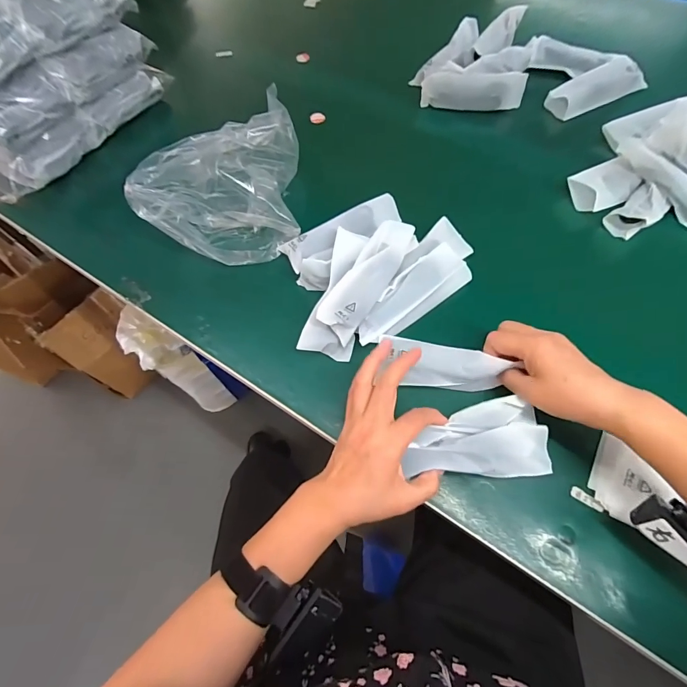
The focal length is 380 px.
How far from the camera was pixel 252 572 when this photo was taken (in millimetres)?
306

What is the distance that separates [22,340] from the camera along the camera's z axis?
96.8 cm

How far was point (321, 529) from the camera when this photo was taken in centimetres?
32.2

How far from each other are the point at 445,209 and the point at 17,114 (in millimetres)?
647

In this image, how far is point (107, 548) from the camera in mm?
1205

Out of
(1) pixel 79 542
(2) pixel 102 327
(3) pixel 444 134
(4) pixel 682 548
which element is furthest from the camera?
(1) pixel 79 542

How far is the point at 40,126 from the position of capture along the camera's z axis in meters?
0.52

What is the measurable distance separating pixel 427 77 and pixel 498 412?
0.53 m

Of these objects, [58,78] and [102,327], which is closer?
[58,78]

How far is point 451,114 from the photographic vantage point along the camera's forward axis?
2.123 feet

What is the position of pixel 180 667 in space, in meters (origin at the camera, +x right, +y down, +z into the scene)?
(-0.116, 0.231, 0.273)

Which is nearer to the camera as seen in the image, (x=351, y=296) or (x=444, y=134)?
(x=351, y=296)

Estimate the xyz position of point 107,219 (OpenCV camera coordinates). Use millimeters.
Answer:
(-337, -177, 548)

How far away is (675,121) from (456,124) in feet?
0.97

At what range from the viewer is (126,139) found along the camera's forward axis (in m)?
0.63

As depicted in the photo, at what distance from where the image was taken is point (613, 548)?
1.116 feet

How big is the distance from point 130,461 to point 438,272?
1.23 m

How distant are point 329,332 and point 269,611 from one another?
0.849 ft

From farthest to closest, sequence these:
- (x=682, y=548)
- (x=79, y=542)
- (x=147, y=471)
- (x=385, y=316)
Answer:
(x=147, y=471), (x=79, y=542), (x=385, y=316), (x=682, y=548)

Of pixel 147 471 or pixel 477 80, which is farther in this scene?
pixel 147 471

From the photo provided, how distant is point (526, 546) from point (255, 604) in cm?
23.8

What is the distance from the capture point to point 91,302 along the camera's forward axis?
3.281 feet

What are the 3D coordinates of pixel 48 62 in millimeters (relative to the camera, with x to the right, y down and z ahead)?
(-386, -367, 502)
